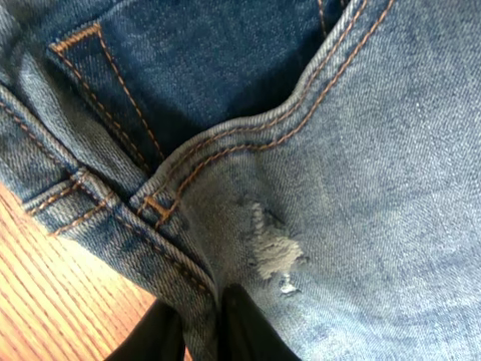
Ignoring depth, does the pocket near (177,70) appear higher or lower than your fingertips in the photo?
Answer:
higher
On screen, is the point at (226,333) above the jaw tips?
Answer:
no
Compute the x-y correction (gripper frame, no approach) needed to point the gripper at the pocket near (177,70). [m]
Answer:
0.010 m to the left, 0.056 m up
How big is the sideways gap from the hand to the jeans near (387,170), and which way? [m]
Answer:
0.070 m to the right
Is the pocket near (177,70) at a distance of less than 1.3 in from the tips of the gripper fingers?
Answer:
no
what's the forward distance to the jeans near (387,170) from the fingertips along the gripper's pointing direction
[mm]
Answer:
43 mm
